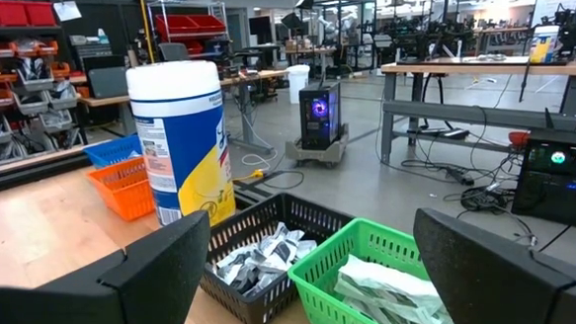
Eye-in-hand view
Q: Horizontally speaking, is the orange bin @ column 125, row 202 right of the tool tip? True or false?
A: False.
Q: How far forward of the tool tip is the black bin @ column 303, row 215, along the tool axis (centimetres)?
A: 24.2 centimetres.
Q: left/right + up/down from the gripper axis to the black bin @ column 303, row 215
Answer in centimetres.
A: Right: 1.6 centimetres; down: 13.4 centimetres.
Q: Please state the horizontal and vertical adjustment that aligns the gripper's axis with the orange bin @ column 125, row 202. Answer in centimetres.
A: Left: 22.9 centimetres; down: 14.9 centimetres.
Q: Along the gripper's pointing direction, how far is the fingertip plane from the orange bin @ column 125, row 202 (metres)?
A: 0.304 metres.
